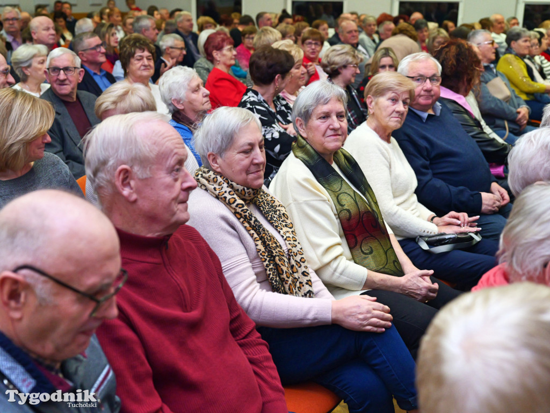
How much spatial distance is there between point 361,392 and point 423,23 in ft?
27.4

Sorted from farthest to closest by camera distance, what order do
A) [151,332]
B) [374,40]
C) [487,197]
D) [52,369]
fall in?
[374,40] → [487,197] → [151,332] → [52,369]

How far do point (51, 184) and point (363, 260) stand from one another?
4.15 ft

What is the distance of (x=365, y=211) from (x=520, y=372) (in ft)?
5.12

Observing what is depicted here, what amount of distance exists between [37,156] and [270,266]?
3.26 ft

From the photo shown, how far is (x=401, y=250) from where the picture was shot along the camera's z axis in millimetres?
2354

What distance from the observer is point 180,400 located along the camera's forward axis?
1248 millimetres

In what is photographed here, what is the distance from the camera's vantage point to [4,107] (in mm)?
1873

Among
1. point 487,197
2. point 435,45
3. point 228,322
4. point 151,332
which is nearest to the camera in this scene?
point 151,332

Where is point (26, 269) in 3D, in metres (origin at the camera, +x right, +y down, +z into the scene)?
(-0.39, 0.10, 0.81)

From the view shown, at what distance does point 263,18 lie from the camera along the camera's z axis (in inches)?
345

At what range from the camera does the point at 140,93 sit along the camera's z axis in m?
2.62

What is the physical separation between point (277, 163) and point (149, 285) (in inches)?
75.0

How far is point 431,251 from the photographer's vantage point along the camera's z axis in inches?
97.8

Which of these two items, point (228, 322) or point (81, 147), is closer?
point (228, 322)

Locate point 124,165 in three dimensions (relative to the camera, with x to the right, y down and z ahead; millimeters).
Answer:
(-366, -101, 1265)

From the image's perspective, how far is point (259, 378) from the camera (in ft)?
4.73

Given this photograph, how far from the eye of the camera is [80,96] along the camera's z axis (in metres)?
3.46

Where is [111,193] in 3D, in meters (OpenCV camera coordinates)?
(-0.40, -0.03, 1.28)

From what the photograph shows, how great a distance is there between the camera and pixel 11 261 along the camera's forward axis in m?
0.81

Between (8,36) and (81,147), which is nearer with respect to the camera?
(81,147)

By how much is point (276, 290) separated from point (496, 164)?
7.93ft

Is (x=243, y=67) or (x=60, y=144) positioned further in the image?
(x=243, y=67)
